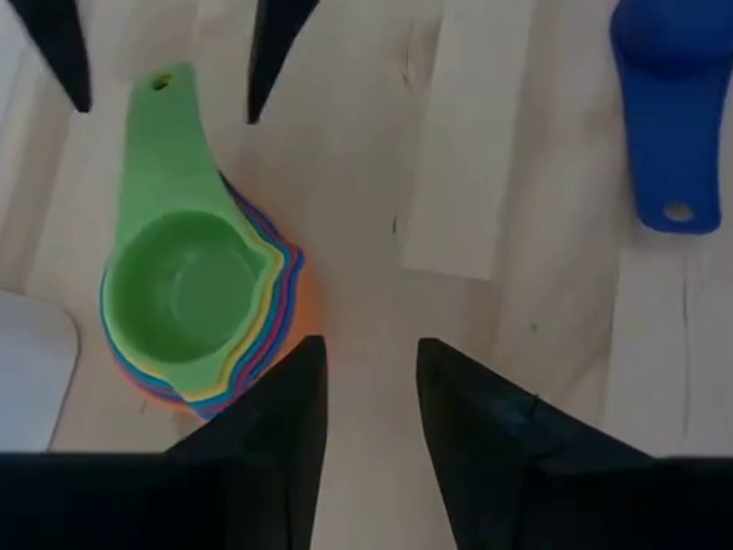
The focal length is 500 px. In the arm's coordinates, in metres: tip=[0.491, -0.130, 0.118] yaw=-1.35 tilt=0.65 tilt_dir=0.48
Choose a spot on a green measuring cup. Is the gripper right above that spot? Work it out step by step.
Green measuring cup: pixel (191, 265)
Going straight down, the gripper lands at: (410, 392)
Gap right in the picture ≈ -0.074 m
Gap up in the picture ≈ 0.044 m
Picture right, in the arm's axes = (cos(yaw), sin(yaw)) = (cos(-1.35), sin(-1.35)) = (0.219, -0.976)
Picture up, in the arm's axes = (-sin(yaw), cos(yaw)) = (0.976, 0.219)
Move = gap right × picture right + gap up × picture up = -0.074 × (0.219, -0.976) + 0.044 × (0.976, 0.219) = (0.027, 0.082) m
Goal = tip + move = (0.491, -0.130) + (0.027, 0.082) = (0.518, -0.048) m
Distance to move = √(0.027² + 0.082²) = 0.086 m
Lined up (within 0.02 m)? 0.086 ≥ 0.02, so no
